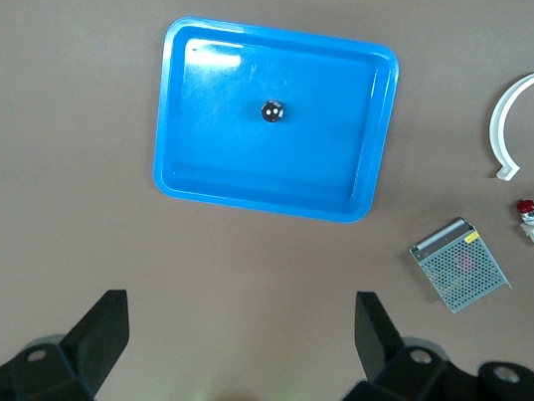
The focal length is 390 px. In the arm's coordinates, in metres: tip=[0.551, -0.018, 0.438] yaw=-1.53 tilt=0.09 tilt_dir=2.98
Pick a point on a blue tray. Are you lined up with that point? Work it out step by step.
Blue tray: at (228, 151)
Going straight down, the gripper lands at: (264, 155)
Error right in the image ~ -0.056 m
Error up in the image ~ 0.008 m
Image right, in the arm's axes = (cos(yaw), sin(yaw)) = (cos(-1.53), sin(-1.53)) = (0.041, -0.999)
Image up, in the arm's axes = (-sin(yaw), cos(yaw)) = (0.999, 0.041)
Move = error right * image right + error up * image up = -0.056 * (0.041, -0.999) + 0.008 * (0.999, 0.041) = (0.006, 0.056) m
Target = tip + move = (0.551, -0.018) + (0.006, 0.056) = (0.557, 0.038) m
Distance to move = sqrt(0.006**2 + 0.056**2) = 0.056 m
Lined up (within 0.02 m)? 0.056 >= 0.02, so no
